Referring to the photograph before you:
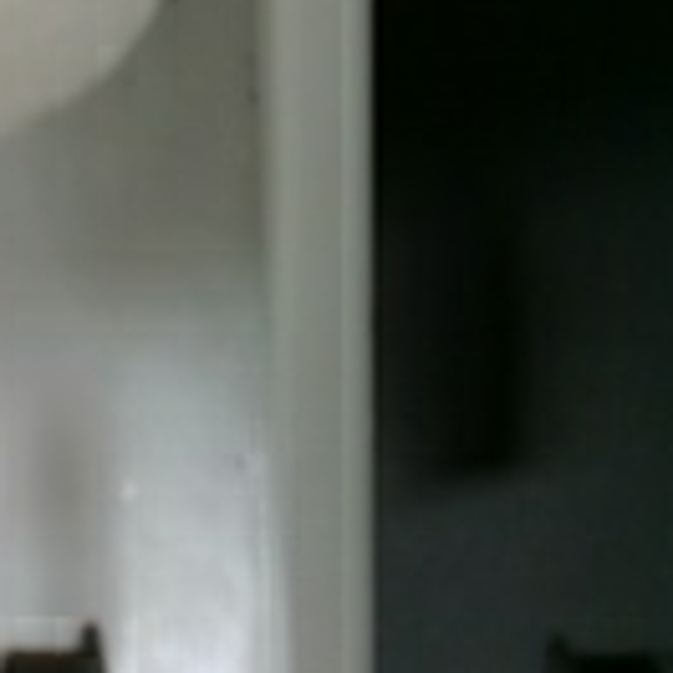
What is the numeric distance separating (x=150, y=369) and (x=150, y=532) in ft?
0.041

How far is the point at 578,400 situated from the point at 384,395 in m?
0.025

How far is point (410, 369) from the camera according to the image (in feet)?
0.329

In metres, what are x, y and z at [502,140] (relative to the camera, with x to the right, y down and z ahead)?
(0.019, -0.013, 0.097)

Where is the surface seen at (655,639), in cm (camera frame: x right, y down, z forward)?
(4.3, 2.3, 11.5)

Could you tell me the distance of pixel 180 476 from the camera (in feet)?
0.326

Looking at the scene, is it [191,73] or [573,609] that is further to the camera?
[573,609]

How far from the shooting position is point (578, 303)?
102 mm

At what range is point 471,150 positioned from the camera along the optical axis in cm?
9.6

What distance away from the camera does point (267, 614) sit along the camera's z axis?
0.105 metres

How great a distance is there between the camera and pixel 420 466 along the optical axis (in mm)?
104

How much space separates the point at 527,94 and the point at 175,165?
4.1 cm

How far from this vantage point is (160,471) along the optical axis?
0.324ft

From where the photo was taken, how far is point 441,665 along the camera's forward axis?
11.1 centimetres

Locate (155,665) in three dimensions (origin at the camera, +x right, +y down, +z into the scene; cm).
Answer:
(-2.4, 2.4, 10.4)

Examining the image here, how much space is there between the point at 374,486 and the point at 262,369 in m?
0.017

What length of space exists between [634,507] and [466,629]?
0.077ft

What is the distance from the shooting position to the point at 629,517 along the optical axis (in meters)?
0.109

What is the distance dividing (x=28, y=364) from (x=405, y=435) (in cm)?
4.6
